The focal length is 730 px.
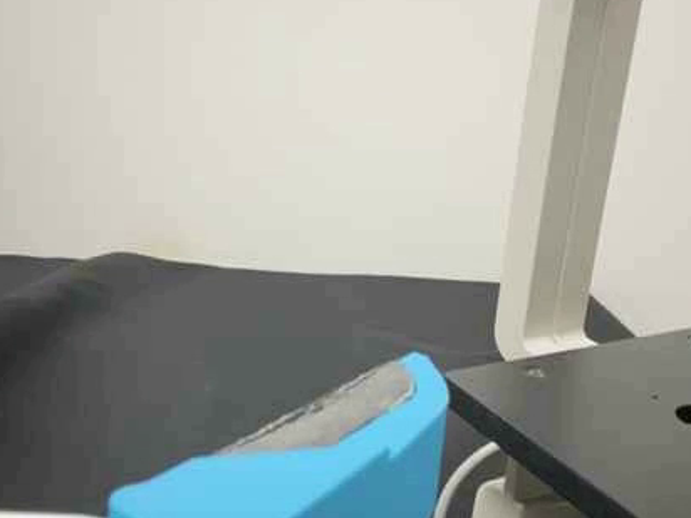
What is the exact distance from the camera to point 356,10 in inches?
29.99

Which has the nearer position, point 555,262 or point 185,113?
point 555,262

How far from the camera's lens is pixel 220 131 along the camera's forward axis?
822 mm

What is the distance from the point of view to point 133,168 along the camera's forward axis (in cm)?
84.8

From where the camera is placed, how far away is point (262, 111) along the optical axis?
0.81 m

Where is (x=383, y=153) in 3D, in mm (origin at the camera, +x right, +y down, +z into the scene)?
(42, -117, 811)

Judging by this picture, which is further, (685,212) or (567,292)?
(685,212)

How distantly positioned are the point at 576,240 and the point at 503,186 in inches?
18.15

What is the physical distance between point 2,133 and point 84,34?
158 mm

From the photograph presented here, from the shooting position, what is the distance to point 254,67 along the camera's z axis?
0.79 metres

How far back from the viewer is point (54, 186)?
34.07 inches

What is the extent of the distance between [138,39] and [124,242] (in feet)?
0.77

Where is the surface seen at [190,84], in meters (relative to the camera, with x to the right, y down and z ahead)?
(-0.170, -0.191, 0.807)

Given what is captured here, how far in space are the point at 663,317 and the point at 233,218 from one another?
498mm

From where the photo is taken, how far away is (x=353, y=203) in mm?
833

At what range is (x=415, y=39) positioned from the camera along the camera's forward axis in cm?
76.7

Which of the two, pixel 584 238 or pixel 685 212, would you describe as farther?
pixel 685 212

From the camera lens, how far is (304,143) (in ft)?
2.68

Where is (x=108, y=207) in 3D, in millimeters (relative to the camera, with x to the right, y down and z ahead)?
(-282, -62, 867)

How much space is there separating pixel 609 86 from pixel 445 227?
48.7 centimetres

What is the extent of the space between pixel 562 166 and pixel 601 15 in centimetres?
6.7
